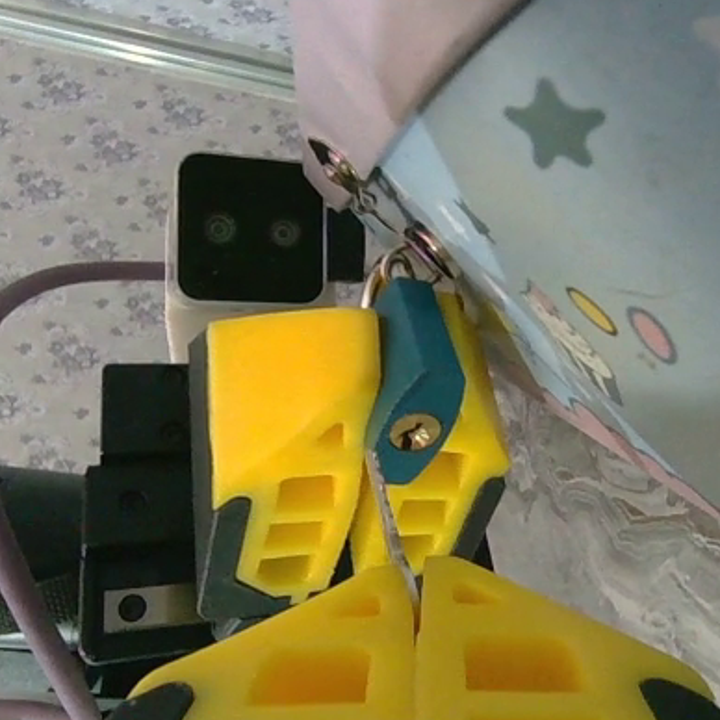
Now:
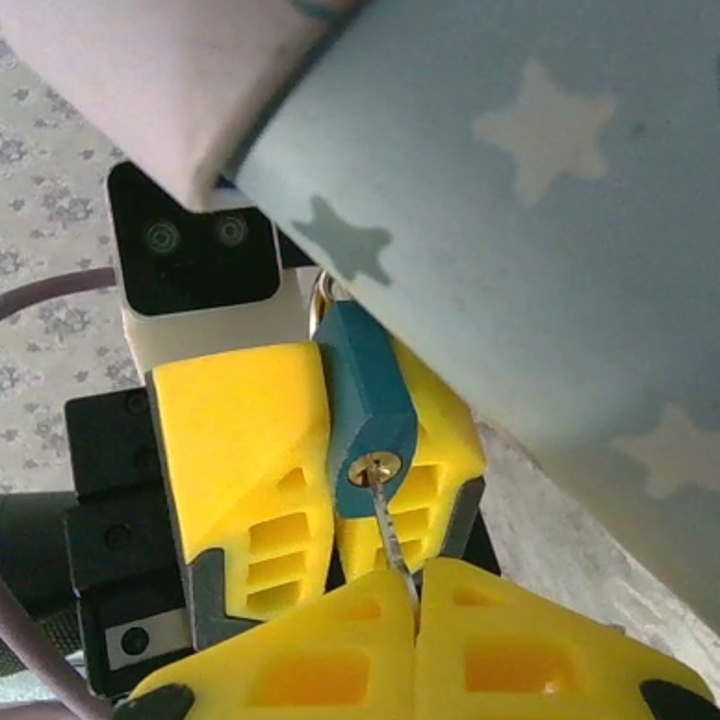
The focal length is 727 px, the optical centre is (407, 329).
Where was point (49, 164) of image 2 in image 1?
[83, 205]
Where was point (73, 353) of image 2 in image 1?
[76, 390]
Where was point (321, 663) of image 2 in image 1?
moved
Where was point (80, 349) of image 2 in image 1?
[84, 387]
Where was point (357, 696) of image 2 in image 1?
moved
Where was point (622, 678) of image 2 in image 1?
on the gripper
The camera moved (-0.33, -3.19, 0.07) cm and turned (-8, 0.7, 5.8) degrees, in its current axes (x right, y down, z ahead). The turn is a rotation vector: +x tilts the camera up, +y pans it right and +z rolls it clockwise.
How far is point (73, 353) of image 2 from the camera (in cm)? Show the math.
Match in image 1: (76, 390)
Lens distortion: small
With the camera's turn undone = (76, 390) rotated by (8, -0.7, -5.8) degrees = (70, 322)
Parallax in y = 322 - 353 = -31 px
Pixels from centre = 322 - 329 = -7 px
Depth = (focal length * move down - pixels from centre * move ahead) / parallax = (727 * (-3.19) - (-7) * 0.07) / (-31) = (-2319.13 - (-0.49)) / (-31) = -2318.64 / (-31) = 74.8 cm
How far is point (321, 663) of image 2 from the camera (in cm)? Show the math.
Match in image 1: it moved, so can't triangulate
Depth ≈ 7.2 cm
